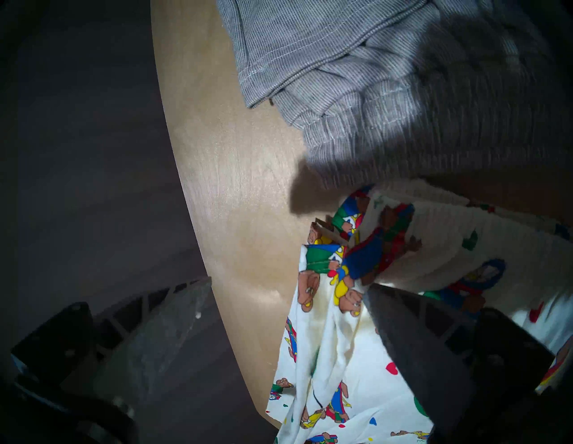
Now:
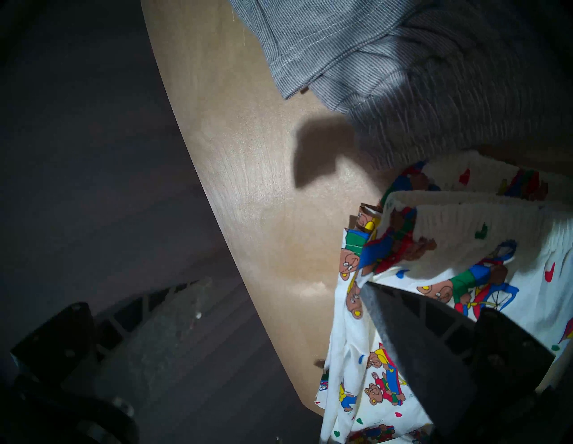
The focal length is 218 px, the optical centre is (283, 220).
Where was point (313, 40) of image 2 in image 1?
[278, 54]
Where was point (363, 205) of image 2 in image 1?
[316, 221]
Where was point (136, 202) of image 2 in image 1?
[123, 186]
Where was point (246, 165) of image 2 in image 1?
[218, 166]
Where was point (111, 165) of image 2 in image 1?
[105, 145]
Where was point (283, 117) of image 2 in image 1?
[254, 125]
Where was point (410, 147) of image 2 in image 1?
[355, 170]
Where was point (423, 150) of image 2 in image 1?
[368, 175]
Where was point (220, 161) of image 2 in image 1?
[197, 158]
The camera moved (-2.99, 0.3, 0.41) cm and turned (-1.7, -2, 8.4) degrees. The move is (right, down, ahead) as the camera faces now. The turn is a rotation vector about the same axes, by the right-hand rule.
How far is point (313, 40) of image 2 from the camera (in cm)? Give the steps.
Same point in image 1: (278, 54)
Lens distortion: too large to triangulate
Depth by eye ≈ 10.9 cm
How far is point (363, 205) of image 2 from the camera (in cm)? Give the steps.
Same point in image 1: (316, 221)
Lens distortion: small
With the camera's turn undone = (316, 221) rotated by (1.7, 2, -8.4) degrees = (323, 209)
Shift in x = 323 - 363 = -40 px
Pixels from centre = 323 - 283 = 40 px
Depth = (focal length × move right - pixels from centre × move ahead) / shift = (218 × (-2.99) - 40 × 0.41) / (-40) = (-651.82 - 16.4) / (-40) = -668.22 / (-40) = 16.7 cm
